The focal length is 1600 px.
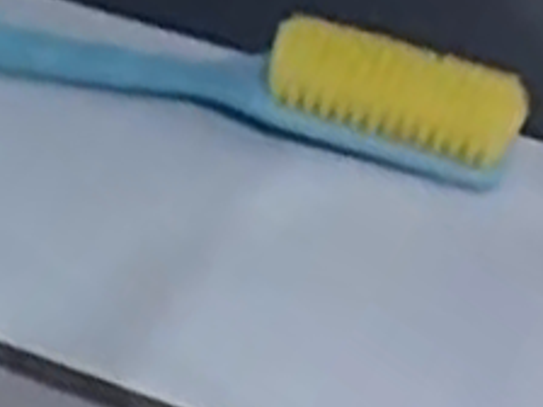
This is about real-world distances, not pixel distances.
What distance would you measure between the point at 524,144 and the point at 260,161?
93mm

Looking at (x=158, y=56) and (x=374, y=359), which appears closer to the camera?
(x=374, y=359)

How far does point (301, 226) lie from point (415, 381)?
70mm

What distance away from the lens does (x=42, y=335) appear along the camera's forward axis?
509mm

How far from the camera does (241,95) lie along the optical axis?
0.583m

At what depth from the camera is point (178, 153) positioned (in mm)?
571

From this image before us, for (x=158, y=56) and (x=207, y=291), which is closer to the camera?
(x=207, y=291)

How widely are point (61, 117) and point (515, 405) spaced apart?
0.648 feet

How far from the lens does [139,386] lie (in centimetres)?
49.5

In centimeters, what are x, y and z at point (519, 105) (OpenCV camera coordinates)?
(8.8, -3.4, 57.1)

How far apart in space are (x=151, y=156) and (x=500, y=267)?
0.422 ft

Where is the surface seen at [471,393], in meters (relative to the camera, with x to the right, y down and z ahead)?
(0.064, 0.061, 0.512)

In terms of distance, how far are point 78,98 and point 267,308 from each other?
12.4cm

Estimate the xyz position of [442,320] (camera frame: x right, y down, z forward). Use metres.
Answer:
(0.056, 0.039, 0.530)

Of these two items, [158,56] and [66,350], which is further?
[158,56]

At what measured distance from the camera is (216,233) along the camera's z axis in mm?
546

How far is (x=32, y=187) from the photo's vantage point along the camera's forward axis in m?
0.565

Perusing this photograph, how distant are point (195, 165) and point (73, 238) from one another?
0.052 meters

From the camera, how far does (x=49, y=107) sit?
592mm

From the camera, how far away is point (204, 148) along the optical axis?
1.877ft

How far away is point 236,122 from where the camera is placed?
0.581 metres
